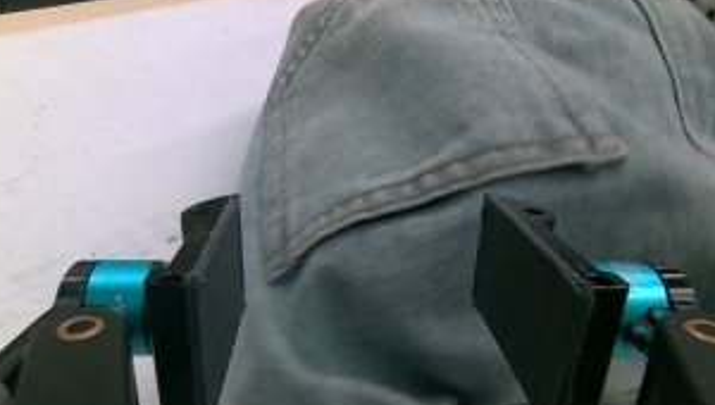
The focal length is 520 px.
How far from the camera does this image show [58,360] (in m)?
0.058

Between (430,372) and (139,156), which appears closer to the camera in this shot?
(430,372)

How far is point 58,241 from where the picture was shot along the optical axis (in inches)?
7.36

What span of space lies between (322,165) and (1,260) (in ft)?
0.401

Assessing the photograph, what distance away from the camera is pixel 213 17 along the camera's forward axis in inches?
14.23

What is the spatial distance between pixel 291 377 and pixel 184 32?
279 millimetres

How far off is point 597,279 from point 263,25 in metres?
0.333

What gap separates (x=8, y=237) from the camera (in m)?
0.185

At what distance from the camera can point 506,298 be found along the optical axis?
9.8cm

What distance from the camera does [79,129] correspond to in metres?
0.241

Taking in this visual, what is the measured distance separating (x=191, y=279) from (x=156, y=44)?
289 millimetres

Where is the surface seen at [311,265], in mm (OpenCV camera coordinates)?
(-14, 19, 150)

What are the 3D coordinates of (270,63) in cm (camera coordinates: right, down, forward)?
(-5.5, -8.6, 32.3)

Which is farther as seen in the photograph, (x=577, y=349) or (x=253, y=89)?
(x=253, y=89)

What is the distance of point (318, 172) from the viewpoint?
0.572 feet

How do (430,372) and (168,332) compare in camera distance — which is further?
(430,372)

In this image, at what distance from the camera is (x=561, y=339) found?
0.263 ft
